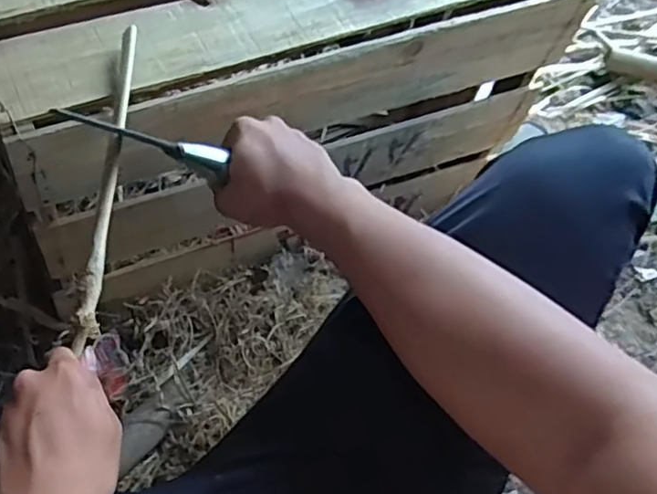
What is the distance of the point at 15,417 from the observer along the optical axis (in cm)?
33.6

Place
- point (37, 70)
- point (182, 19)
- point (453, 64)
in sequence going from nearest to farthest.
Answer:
point (37, 70) < point (182, 19) < point (453, 64)

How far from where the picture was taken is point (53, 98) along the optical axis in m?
0.503

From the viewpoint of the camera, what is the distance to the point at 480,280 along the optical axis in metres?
0.380

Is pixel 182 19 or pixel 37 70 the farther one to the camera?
pixel 182 19

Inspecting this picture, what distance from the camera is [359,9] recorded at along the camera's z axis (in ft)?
2.040

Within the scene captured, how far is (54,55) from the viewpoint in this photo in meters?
0.525

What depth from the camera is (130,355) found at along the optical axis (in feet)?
2.381

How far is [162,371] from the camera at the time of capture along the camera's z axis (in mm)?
704

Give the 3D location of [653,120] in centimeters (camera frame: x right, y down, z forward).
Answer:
(50.0, -19.6, 114.4)

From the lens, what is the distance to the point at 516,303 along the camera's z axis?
0.366 m

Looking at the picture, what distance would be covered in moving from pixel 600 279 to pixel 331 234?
0.590 feet

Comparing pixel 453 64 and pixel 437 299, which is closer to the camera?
pixel 437 299

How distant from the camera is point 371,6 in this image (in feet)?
2.057

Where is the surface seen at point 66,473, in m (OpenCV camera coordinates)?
(-0.140, 0.121, 0.320)

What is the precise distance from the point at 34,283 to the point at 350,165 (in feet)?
1.382

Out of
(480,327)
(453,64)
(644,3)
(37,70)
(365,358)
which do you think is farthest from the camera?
(644,3)

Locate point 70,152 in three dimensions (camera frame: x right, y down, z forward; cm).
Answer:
(-21.7, -7.9, 51.5)

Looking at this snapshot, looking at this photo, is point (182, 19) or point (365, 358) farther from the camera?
point (182, 19)

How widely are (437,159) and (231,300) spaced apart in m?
0.303

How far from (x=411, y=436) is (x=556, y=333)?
12.5 centimetres

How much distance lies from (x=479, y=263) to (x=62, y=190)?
358mm

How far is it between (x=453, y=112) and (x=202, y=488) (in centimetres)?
51.9
